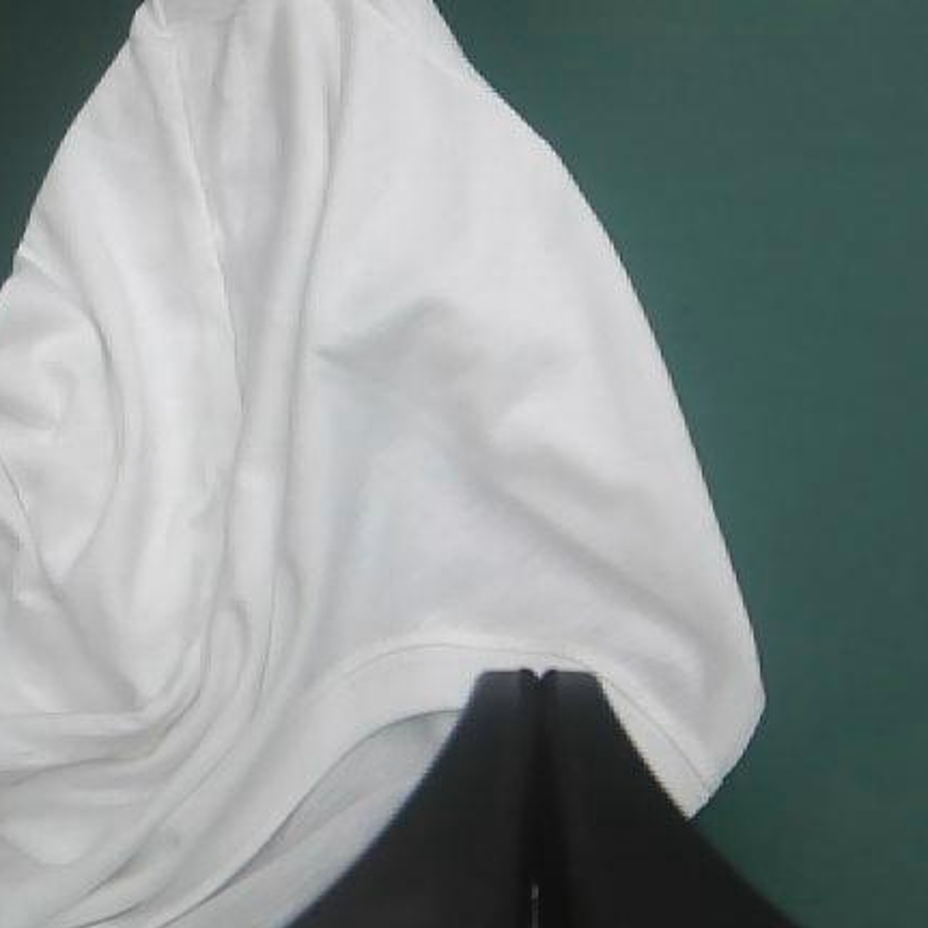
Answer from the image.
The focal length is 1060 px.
Q1. how much further forward from the fingertips to the T-shirt seen at <272, 431>
[1] 217 millimetres [2] 62 millimetres [3] 116 millimetres [4] 33 millimetres
A1. 1

Q2. Is the T-shirt seen at <272, 431> right of the gripper or left of it?
[1] right [2] left
A2. 2

